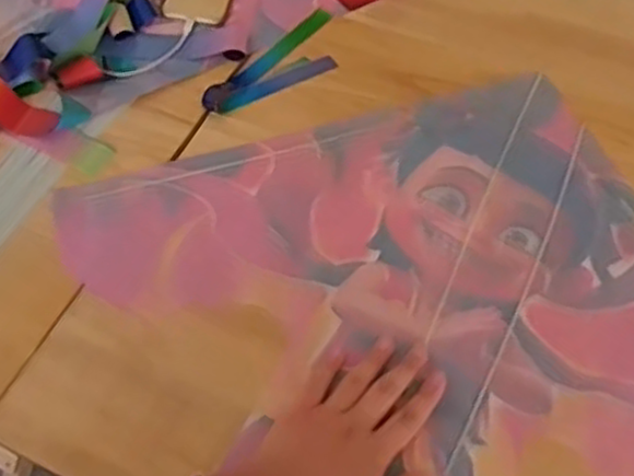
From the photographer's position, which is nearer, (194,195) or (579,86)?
(194,195)

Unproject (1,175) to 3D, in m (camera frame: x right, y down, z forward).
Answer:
(-0.309, -0.061, 0.764)

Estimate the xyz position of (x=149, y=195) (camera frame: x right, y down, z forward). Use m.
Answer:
(-0.161, -0.041, 0.766)

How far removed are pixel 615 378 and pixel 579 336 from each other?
0.04 meters

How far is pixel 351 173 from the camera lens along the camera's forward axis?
79.3 cm

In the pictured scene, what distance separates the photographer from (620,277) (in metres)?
0.74

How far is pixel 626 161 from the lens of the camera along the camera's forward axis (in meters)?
0.81

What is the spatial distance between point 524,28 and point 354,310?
0.39m

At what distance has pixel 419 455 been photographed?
25.15 inches

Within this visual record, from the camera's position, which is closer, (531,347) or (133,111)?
(531,347)

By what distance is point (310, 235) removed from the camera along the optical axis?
0.75m

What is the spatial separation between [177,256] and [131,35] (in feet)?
0.96

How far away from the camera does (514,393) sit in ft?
2.22

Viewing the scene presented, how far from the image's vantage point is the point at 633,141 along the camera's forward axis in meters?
0.82

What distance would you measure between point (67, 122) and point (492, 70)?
444mm

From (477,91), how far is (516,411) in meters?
0.34

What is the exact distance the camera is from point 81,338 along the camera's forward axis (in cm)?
67.4

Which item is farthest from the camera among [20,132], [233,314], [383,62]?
[383,62]

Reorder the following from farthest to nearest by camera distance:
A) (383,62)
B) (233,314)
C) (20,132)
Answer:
(383,62), (20,132), (233,314)

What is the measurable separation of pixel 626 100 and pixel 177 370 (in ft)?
1.69

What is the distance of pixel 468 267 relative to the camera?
0.74 metres

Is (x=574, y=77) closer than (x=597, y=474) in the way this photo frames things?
No

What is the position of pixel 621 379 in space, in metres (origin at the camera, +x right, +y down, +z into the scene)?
(0.242, 0.113, 0.696)
